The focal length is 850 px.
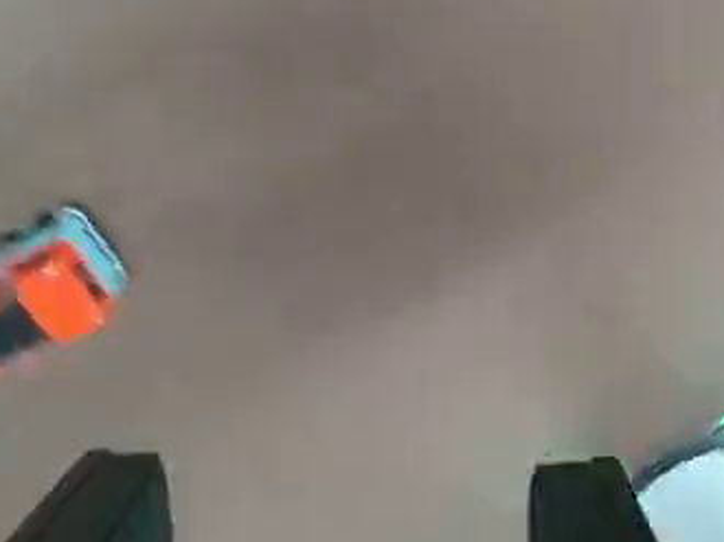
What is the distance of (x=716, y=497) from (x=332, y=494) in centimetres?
26.8

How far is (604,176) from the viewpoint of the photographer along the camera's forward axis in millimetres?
498

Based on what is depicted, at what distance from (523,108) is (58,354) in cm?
29.1

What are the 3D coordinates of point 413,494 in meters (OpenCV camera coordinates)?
(0.036, 0.153, 0.596)

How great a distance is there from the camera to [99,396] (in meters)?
0.50

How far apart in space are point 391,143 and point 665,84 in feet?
0.54

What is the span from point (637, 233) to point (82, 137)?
0.33m

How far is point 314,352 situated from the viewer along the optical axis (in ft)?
1.70

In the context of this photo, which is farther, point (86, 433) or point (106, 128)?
point (86, 433)

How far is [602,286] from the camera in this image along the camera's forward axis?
54.1 cm

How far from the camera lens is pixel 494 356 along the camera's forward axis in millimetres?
550

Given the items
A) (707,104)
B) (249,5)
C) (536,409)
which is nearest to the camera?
(249,5)

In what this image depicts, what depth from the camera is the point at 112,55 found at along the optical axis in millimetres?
404

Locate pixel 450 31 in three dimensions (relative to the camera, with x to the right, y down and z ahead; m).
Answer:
(0.046, -0.125, 0.433)

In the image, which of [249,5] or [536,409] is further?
[536,409]

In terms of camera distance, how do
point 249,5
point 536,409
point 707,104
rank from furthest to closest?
point 536,409
point 707,104
point 249,5

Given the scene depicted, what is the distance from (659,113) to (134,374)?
339 millimetres

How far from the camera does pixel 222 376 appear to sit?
51.2cm

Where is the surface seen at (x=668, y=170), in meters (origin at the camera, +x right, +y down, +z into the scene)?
(0.188, -0.062, 0.507)

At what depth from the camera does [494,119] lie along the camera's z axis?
0.46 metres

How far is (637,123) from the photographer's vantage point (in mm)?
485

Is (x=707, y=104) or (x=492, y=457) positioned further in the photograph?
(x=492, y=457)

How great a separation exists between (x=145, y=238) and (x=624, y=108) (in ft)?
0.91
